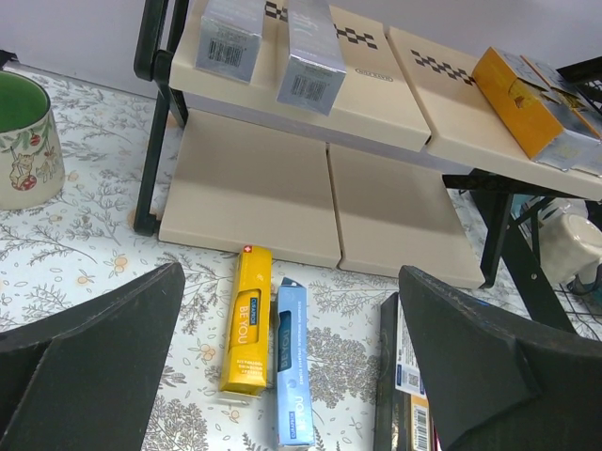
toward the silver carton at pixel (230, 23), the camera-relative depth direction for the fern-printed table cover at pixel (80, 244): closer
Carrying the yellow carton at pixel (245, 359) to the fern-printed table cover at pixel (80, 244) means a horizontal move to the left in the frame.
Moving the silver carton at pixel (230, 23) over to the fern-printed table cover at pixel (80, 244) requires a horizontal shift in the frame to the left.
Sliding the fern-printed table cover at pixel (80, 244) over to the silver carton at pixel (230, 23) would move it in the image in this vertical direction: up.
